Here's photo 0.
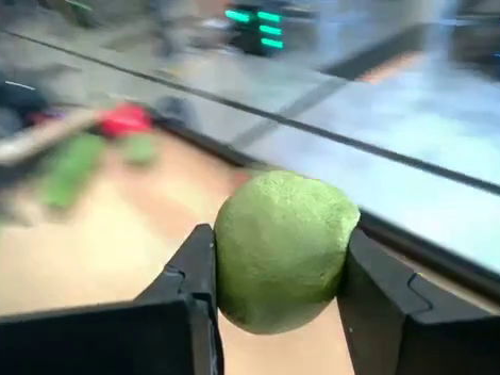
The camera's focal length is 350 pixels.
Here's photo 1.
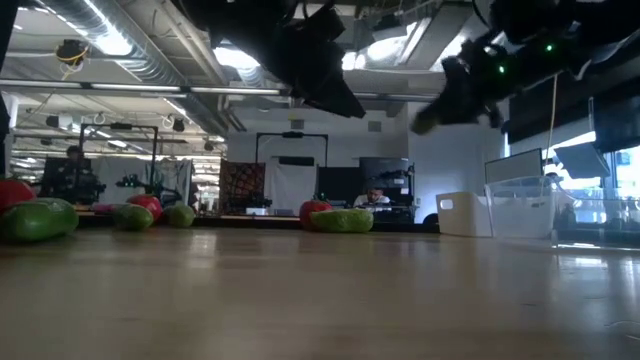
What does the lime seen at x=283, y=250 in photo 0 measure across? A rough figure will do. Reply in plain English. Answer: The real width of the lime seen at x=283, y=250 in photo 0 is roughly 4 centimetres.
